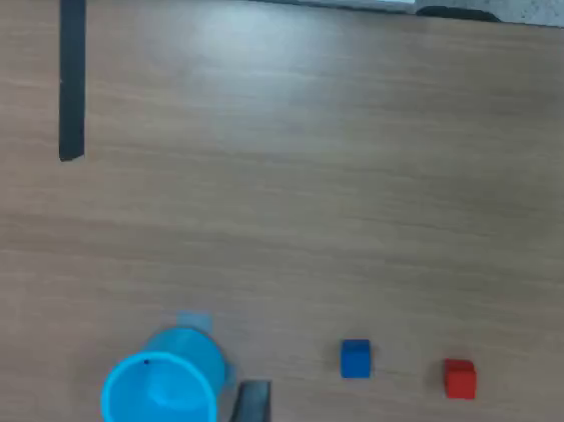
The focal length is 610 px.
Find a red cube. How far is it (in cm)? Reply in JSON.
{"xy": [459, 371], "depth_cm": 55.3}
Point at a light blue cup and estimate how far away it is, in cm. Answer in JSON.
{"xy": [172, 381], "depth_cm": 58.9}
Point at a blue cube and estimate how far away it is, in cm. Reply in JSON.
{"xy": [355, 351], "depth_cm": 55.7}
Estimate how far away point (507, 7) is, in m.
1.22
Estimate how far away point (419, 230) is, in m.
0.55
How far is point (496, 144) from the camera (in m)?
0.53
